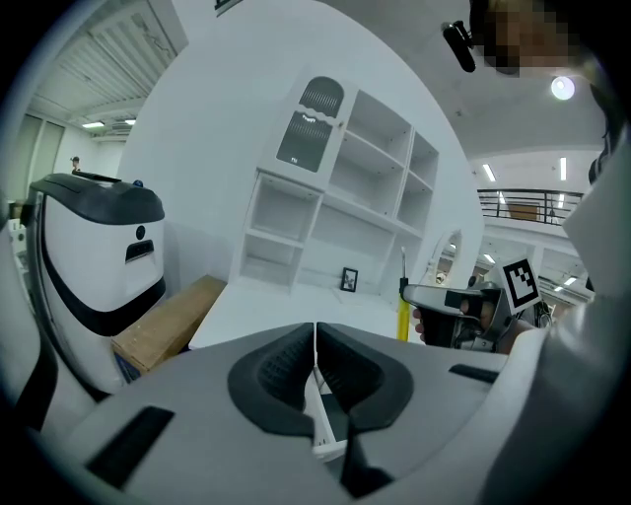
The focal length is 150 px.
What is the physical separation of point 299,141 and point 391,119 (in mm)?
702

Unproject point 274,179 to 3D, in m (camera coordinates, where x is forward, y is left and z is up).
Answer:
(0.601, 0.178, 0.307)

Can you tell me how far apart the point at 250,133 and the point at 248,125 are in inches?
2.47

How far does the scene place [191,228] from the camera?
76.6 centimetres

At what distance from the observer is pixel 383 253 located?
113.2 cm

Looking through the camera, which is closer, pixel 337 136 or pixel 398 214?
pixel 337 136

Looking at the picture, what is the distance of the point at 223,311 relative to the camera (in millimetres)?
447

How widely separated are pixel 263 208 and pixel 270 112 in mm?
655

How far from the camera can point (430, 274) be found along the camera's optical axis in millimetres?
1308

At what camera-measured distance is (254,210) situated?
26.89 inches

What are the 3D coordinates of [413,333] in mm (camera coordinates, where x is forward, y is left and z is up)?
(669, -537, -463)

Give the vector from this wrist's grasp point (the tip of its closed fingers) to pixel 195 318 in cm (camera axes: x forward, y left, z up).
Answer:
(34.0, 46.4, -20.8)

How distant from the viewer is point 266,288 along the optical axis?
0.708m

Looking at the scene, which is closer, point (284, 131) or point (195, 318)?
point (195, 318)

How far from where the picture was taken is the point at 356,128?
86.7 centimetres

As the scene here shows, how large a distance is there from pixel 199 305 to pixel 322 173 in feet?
2.598

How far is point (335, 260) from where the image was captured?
3.364 ft

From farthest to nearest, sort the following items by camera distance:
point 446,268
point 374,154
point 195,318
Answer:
point 446,268, point 374,154, point 195,318

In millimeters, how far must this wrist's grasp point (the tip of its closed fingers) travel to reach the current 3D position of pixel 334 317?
615

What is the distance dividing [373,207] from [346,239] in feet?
0.936

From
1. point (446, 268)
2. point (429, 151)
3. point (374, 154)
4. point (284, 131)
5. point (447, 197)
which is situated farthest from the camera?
point (446, 268)

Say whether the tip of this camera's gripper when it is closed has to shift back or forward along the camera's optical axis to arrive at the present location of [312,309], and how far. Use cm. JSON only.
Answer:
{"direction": "forward", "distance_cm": 56.5}

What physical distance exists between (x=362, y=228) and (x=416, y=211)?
426 millimetres

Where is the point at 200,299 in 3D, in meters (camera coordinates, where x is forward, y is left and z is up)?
(0.561, 0.521, -0.226)

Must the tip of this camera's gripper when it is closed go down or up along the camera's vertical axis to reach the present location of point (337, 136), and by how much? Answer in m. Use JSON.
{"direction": "up", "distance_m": 0.594}

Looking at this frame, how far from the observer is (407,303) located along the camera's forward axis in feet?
0.610
